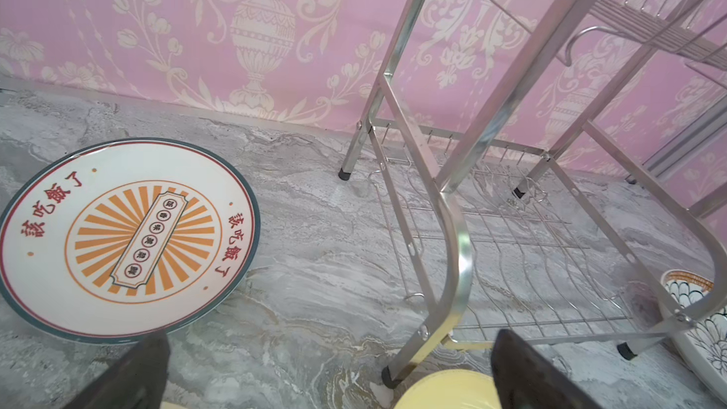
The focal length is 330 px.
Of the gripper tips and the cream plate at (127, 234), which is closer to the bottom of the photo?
the gripper tips
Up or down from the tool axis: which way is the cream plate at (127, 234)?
down
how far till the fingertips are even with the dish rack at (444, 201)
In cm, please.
13.8cm
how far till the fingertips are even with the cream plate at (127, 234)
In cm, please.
17.6cm
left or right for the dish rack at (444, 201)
right
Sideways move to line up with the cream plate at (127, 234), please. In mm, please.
182mm to the left
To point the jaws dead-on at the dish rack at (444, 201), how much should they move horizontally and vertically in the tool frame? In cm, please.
8.2cm to the right, 4.6cm down
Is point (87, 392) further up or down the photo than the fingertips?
down
